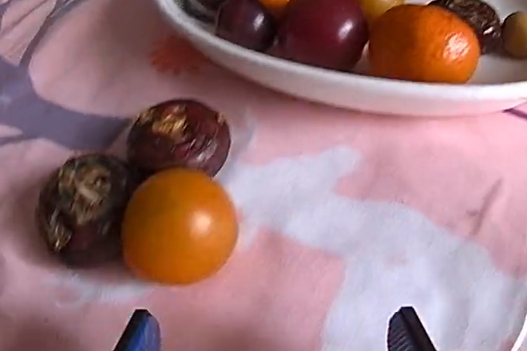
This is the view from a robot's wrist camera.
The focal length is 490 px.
[request] If I pad the canvas so the smooth orange round fruit located at (180, 230) ends up centred, which side needs no padding, right or left?
[reply] Right
[request] To get the smooth orange round fruit located at (180, 230) more centred, should the arm rotate the camera a bit right?
[reply] No
